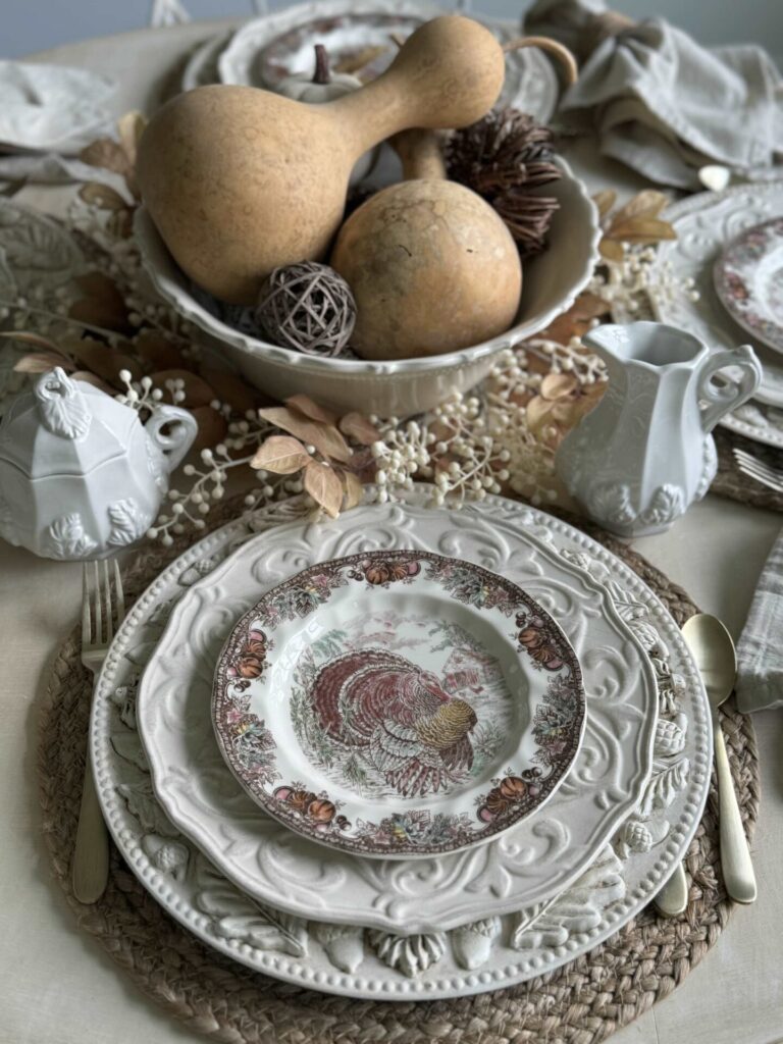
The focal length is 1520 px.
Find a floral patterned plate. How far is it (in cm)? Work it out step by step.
Pixel: (397, 703)
Endpoints: (215, 697), (584, 710)
Size in pixels = √((584 - 215)² + (710 - 697)²) = 369 px
Actual size ≈ 20.0 cm
Depth = focal length × actual size / size in pixels = 1520 × 20.0 / 369 = 82.4 cm
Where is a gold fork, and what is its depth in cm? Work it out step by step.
Pixel: (93, 657)
Endpoints: (87, 901), (102, 563)
Size in pixels = √((102 - 87)² + (901 - 563)²) = 338 px
Actual size ≈ 19.2 cm
Depth = focal length × actual size / size in pixels = 1520 × 19.2 / 338 = 86.3 cm
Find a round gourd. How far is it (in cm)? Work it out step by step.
Pixel: (297, 157)
Endpoints: (159, 228), (501, 47)
Size in pixels = √((501 - 159)² + (228 - 47)²) = 387 px
Actual size ≈ 24.1 cm
Depth = focal length × actual size / size in pixels = 1520 × 24.1 / 387 = 94.7 cm
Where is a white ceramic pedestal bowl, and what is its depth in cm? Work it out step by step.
Pixel: (394, 376)
Endpoints: (218, 348), (584, 285)
Size in pixels = √((584 - 218)² + (348 - 285)²) = 371 px
Actual size ≈ 23.8 cm
Depth = focal length × actual size / size in pixels = 1520 × 23.8 / 371 = 97.5 cm
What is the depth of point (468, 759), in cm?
79.9
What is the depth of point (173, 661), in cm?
83.5
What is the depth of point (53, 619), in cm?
90.3
